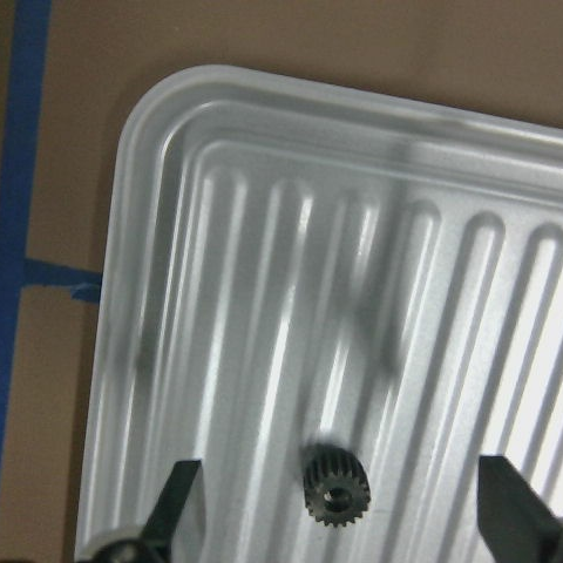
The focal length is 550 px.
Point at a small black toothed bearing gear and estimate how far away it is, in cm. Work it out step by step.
Pixel: (336, 481)
Edges: (304, 486), (368, 486)
Size in pixels = 368 - 304 = 64 px
Physical size ≈ 2.1 cm
Depth = focal length × physical size / size in pixels = 550 × 2.1 / 64 = 18.0 cm
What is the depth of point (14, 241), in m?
0.169
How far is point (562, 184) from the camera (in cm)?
16.6
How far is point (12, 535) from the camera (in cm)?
19.1
